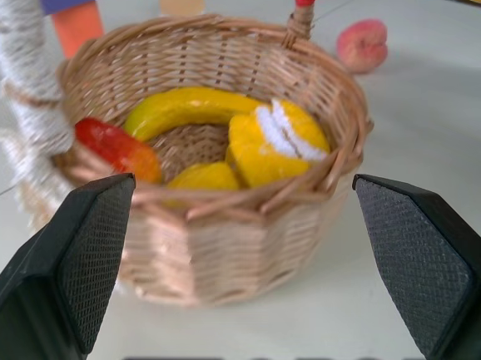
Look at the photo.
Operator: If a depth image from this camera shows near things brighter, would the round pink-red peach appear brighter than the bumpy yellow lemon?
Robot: no
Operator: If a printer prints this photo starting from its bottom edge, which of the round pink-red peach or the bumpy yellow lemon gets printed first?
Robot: the bumpy yellow lemon
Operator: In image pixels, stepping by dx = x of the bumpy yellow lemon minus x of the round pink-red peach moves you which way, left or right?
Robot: left
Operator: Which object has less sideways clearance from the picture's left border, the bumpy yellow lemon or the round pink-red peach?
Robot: the bumpy yellow lemon
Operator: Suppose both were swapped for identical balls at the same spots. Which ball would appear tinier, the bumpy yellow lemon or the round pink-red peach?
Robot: the round pink-red peach
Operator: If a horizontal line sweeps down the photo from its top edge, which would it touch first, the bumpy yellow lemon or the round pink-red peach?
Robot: the round pink-red peach
